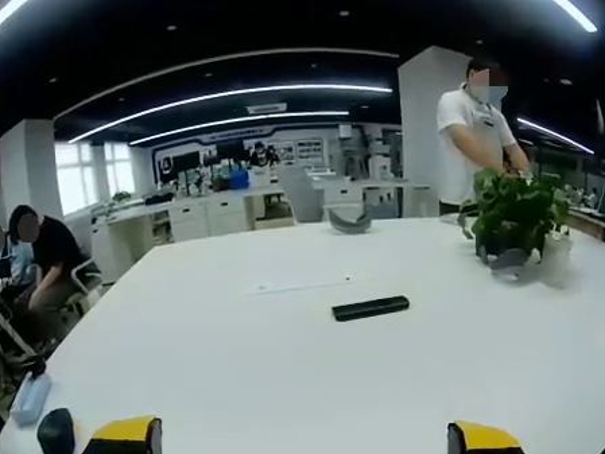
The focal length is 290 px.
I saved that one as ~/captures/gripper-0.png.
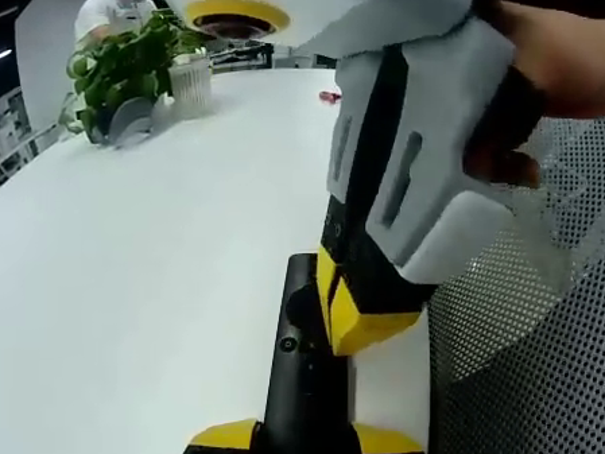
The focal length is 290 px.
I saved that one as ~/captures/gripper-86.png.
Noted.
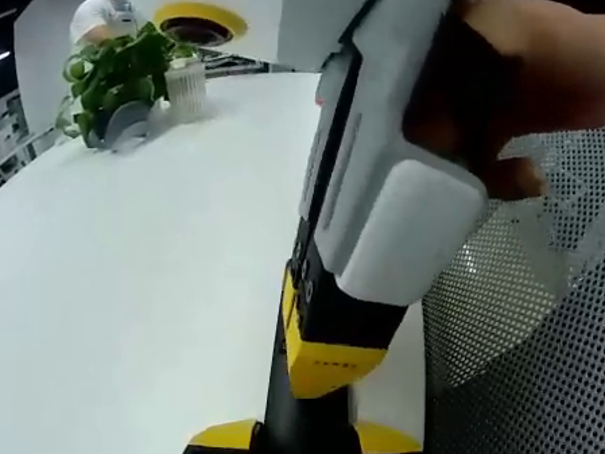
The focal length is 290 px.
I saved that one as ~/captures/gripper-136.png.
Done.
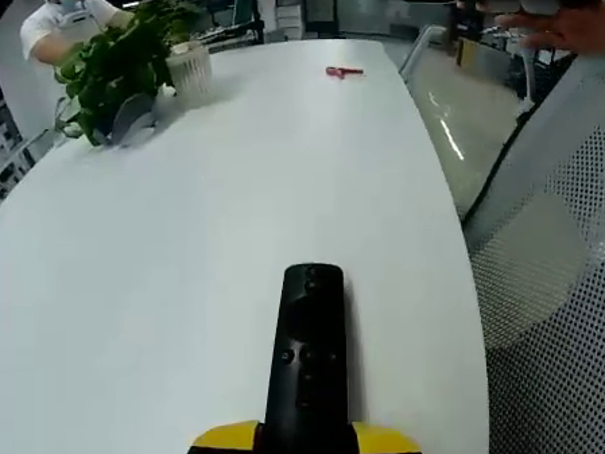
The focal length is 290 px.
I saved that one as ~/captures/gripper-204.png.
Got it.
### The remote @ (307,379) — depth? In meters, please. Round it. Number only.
0.1

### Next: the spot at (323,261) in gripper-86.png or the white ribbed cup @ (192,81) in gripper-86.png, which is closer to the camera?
spot at (323,261) in gripper-86.png

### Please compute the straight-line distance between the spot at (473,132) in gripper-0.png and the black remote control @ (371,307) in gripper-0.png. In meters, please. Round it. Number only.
1.2

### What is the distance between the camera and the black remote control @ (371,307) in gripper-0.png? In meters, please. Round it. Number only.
0.5

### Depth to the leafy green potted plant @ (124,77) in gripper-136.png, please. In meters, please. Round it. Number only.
0.4

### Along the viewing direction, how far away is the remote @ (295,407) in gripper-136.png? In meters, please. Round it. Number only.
0.1

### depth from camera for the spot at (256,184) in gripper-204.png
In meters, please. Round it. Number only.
0.3

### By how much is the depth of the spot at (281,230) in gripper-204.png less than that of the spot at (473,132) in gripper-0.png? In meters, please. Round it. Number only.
1.0

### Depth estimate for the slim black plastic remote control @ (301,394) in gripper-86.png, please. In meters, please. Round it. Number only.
0.1

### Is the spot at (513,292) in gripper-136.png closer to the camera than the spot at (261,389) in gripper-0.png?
yep

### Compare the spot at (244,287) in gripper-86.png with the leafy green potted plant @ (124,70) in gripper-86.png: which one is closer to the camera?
spot at (244,287) in gripper-86.png

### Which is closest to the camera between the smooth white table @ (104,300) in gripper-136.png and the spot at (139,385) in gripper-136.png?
spot at (139,385) in gripper-136.png

